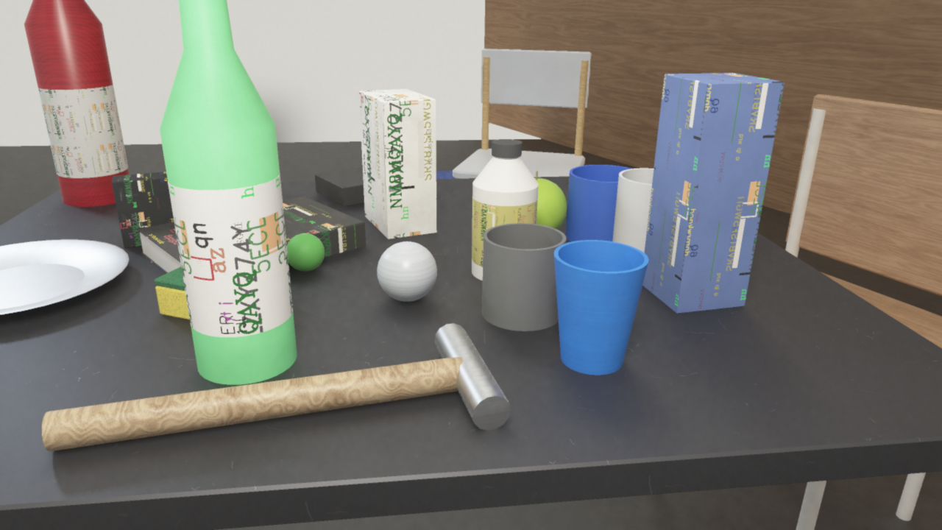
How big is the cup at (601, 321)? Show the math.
Physical span ≈ 10.7 cm
Edge pixels: (601, 240), (601, 374)
Span in pixels = 374 - 240 = 134 px
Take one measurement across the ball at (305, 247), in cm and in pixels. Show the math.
Physical span ≈ 3.9 cm
Edge pixels: (305, 233), (305, 271)
Span in pixels = 271 - 233 = 38 px
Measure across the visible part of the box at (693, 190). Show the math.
Physical span ≈ 9.8 cm
Edge pixels: (652, 183), (761, 203)
Span in pixels = sqrt((761 - 652)^2 + (203 - 183)^2) = 111 px
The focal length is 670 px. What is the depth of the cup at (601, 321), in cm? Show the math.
Depth = focal length * physical span / span in pixels = 670 * 10.7 / 134 = 53.5 cm
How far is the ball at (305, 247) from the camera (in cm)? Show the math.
Depth = focal length * physical span / span in pixels = 670 * 3.9 / 38 = 68.8 cm
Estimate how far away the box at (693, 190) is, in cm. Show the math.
Depth = focal length * physical span / span in pixels = 670 * 9.8 / 111 = 59.2 cm
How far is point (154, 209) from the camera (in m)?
0.769
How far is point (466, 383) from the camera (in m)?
0.469
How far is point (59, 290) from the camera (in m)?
0.650
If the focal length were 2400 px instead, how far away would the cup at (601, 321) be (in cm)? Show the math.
Depth = focal length * physical span / span in pixels = 2400 * 10.7 / 134 = 191.6 cm
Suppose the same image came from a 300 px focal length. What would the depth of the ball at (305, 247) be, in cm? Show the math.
Depth = focal length * physical span / span in pixels = 300 * 3.9 / 38 = 30.8 cm
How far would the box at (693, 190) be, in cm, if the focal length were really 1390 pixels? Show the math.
Depth = focal length * physical span / span in pixels = 1390 * 9.8 / 111 = 122.7 cm
